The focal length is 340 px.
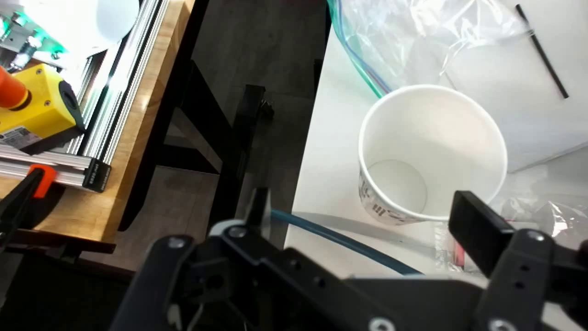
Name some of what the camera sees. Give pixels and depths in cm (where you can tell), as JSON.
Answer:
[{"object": "clear bag", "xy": [404, 41]}, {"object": "black stick", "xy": [544, 57], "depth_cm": 34.6}, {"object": "upright cup", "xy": [434, 152], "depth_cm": 27.4}, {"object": "cable", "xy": [344, 242]}]

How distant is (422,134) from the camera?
0.263 m

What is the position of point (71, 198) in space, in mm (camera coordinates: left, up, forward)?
(290, -41, 434)

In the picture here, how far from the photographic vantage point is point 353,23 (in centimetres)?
35.5

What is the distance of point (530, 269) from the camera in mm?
91

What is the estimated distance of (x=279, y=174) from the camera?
1.230m

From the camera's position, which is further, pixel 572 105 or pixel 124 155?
pixel 124 155

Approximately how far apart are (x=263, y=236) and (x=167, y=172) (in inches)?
47.65

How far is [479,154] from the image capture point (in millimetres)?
224

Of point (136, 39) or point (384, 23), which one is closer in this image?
point (384, 23)

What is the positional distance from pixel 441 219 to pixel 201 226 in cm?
108.4

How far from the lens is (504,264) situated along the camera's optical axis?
0.094m

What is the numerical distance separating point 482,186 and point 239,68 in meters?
1.291

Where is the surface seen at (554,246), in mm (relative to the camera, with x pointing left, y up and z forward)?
(-85, -26, 112)

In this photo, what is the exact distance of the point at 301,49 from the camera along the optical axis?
4.615 feet

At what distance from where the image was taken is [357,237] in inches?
11.82

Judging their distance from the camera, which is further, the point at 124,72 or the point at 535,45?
the point at 124,72

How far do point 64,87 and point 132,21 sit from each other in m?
0.139
